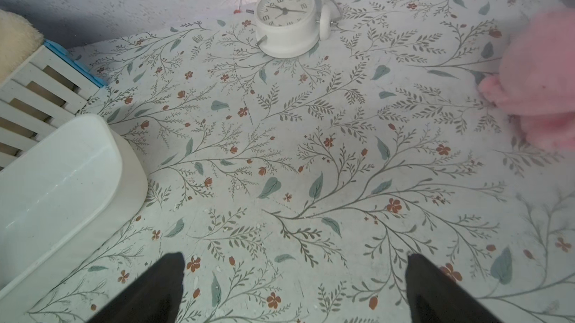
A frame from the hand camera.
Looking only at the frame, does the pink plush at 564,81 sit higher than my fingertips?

Yes.

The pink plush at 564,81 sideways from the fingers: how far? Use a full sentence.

The TCP must translate sideways to align with the pink plush at 564,81, by 23.7 centimetres to the right.

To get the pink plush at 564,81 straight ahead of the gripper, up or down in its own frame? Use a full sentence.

For pointing at the pink plush at 564,81, the required vertical shift in the end effector's frame is up.

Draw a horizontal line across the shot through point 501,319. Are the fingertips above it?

Yes.

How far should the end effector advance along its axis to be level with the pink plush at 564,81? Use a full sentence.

To be level with the pink plush at 564,81, the gripper must still advance 14.4 centimetres.

